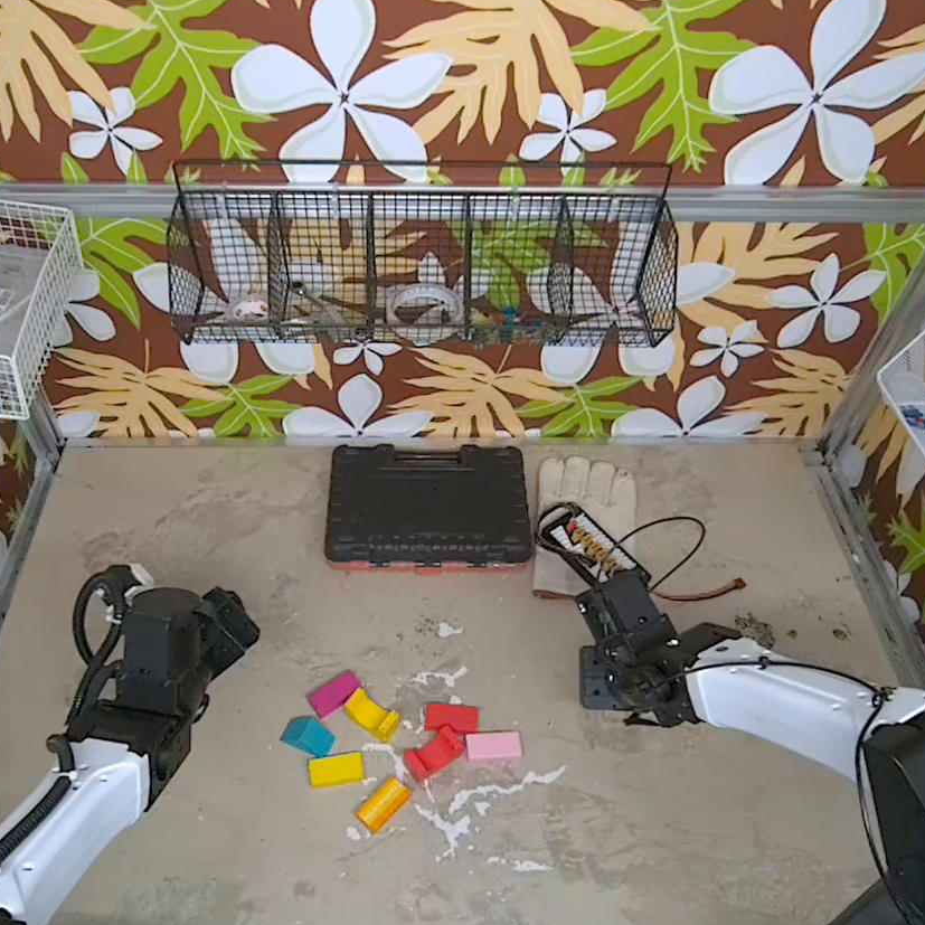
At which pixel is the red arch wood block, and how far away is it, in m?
(419, 764), 0.894 m
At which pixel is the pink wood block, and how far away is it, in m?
(480, 746), 0.921 m
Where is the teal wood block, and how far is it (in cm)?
(304, 733), 91.3 cm
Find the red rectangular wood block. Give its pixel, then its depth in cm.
(437, 715), 95.4 cm
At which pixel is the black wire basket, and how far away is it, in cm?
(315, 253), 101.1 cm
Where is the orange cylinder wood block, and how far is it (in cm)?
(380, 809), 87.7 cm
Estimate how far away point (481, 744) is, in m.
0.922
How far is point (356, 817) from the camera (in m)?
0.875
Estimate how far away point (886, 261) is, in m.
1.029
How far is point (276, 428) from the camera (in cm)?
125.6
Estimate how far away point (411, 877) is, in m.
0.844
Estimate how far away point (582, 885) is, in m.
0.843
